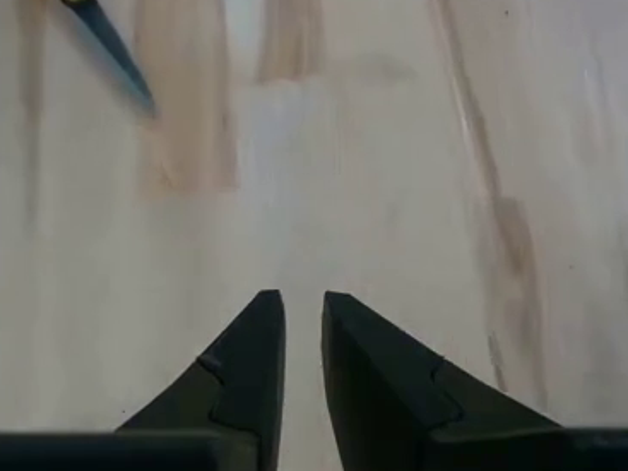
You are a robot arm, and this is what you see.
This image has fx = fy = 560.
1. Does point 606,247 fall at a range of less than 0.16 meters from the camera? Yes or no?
no
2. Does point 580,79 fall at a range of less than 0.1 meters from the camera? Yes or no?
no
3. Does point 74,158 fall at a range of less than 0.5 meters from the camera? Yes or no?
yes
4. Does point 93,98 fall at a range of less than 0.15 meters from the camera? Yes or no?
no
